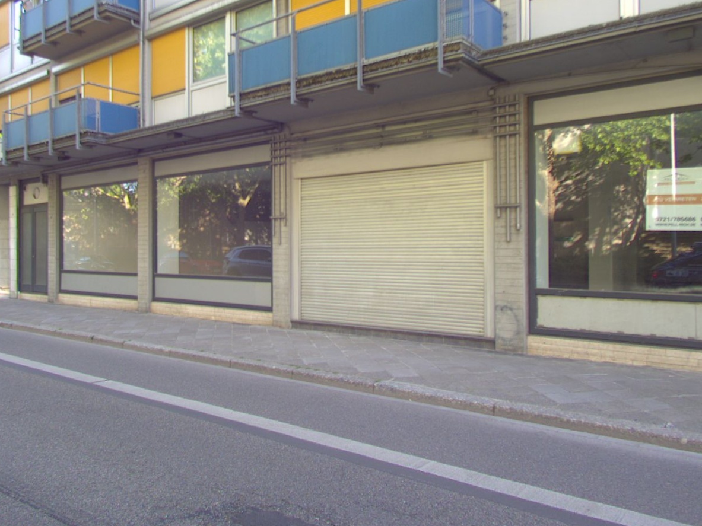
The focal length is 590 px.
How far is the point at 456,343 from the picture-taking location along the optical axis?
8.83 metres

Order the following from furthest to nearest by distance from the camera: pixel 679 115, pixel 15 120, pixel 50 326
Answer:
pixel 15 120, pixel 50 326, pixel 679 115

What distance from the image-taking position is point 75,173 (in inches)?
563

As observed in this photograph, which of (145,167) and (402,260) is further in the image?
(145,167)

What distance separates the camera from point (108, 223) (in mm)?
16059

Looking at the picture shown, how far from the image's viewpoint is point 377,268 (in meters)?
9.53

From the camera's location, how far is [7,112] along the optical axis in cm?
1348

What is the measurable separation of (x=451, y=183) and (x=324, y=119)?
2.44 meters

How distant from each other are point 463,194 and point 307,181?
9.15ft

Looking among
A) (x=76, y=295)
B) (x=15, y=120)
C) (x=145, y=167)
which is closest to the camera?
(x=145, y=167)

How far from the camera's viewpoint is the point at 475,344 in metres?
8.64

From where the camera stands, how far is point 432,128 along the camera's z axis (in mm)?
8959

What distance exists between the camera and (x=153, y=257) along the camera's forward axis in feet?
40.9

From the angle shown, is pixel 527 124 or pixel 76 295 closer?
pixel 527 124

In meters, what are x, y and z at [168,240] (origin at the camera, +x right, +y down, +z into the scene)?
(-4.12, -0.48, 12.96)

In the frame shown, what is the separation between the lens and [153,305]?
495 inches

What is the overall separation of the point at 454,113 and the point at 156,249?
23.3ft

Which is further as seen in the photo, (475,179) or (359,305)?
(359,305)

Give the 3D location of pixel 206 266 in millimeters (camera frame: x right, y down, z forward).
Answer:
(-4812, 127, 19279)

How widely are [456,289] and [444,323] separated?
529 mm

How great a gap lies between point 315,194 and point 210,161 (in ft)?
8.94

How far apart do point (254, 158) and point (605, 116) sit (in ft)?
19.1

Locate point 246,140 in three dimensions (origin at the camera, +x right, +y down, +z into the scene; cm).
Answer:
(-196, -224, 1089)
